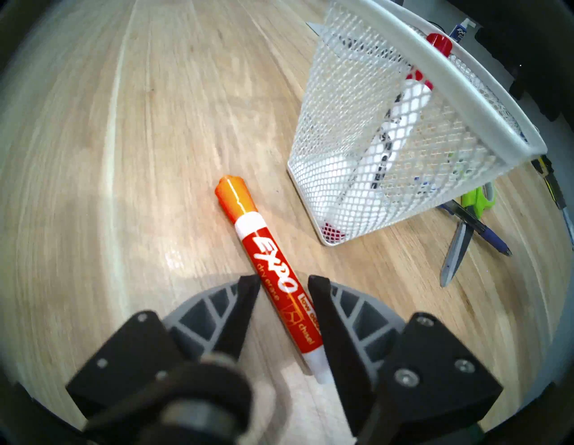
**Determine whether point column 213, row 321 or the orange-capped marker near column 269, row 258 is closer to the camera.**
point column 213, row 321

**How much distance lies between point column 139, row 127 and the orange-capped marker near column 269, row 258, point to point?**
13.1 cm

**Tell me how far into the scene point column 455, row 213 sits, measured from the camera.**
18.7 cm

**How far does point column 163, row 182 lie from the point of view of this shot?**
12.8 cm

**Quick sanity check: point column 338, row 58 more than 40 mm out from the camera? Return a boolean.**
true

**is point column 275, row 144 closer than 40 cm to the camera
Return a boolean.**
true

